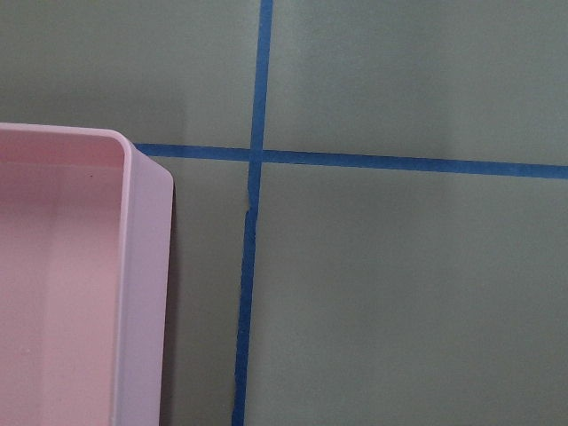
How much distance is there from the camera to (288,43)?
33.5cm

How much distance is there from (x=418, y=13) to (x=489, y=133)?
4.42 inches

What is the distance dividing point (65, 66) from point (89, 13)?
0.159ft

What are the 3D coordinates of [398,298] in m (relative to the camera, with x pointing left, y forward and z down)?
(-0.090, 0.327, 0.069)

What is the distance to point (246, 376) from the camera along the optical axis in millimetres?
331

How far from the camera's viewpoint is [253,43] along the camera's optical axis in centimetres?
33.6

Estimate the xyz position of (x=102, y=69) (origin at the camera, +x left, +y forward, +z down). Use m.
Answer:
(0.152, 0.342, -0.119)

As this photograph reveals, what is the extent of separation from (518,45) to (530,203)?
12.7cm

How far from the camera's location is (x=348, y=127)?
0.33 metres

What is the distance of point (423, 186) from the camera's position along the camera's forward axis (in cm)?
32.8

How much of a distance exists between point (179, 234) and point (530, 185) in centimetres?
28.3

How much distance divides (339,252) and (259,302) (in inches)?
2.99

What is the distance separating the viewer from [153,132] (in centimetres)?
33.9

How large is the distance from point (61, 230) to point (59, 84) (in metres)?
0.12

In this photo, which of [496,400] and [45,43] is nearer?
[496,400]

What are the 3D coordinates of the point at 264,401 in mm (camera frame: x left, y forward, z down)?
(16, 330, 153)

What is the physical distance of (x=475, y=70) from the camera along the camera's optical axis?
328mm

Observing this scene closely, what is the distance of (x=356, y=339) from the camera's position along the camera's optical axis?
0.33 meters

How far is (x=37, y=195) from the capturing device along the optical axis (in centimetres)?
34.0

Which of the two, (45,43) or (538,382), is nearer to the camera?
(538,382)
